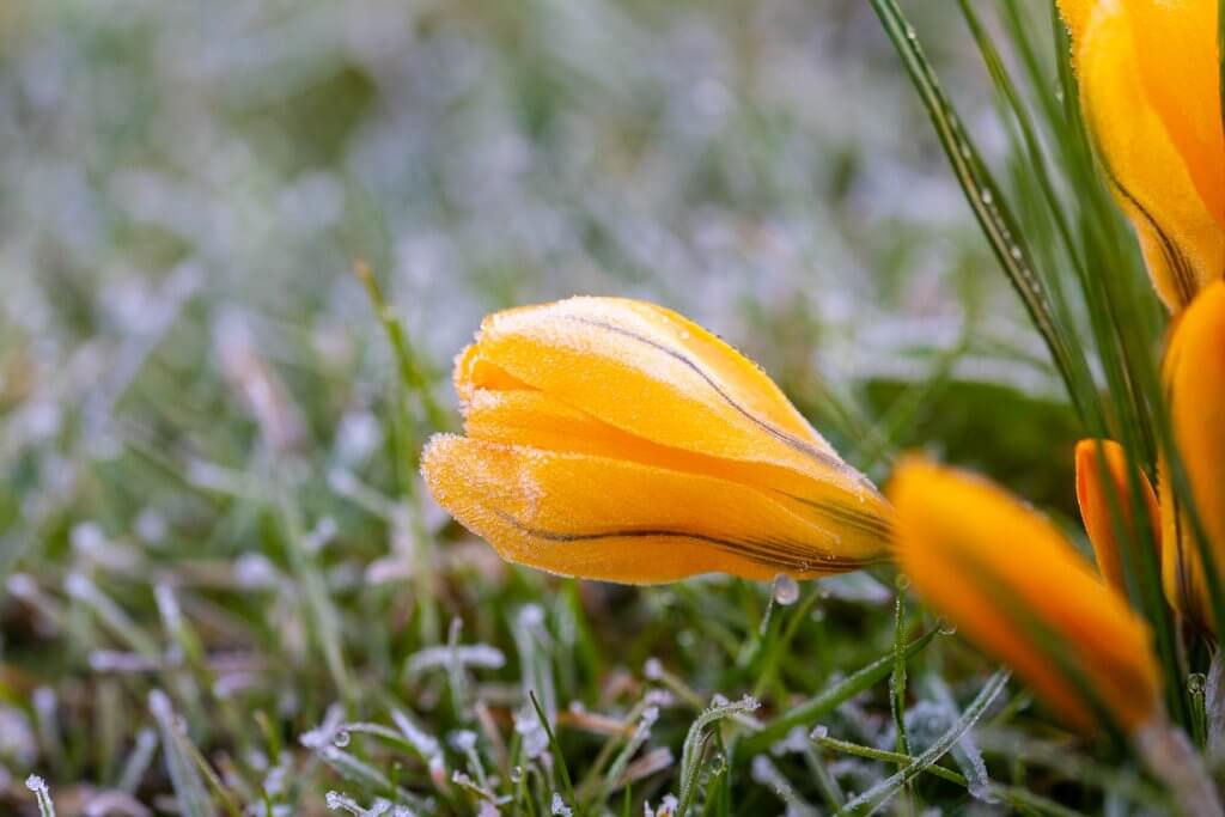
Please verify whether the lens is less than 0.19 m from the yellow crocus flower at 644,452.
Yes.
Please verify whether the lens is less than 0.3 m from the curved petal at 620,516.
Yes.
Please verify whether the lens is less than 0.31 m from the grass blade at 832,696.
Yes.
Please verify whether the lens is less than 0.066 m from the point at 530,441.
No.
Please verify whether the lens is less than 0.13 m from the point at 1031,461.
No.
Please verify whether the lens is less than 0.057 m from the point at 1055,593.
No.
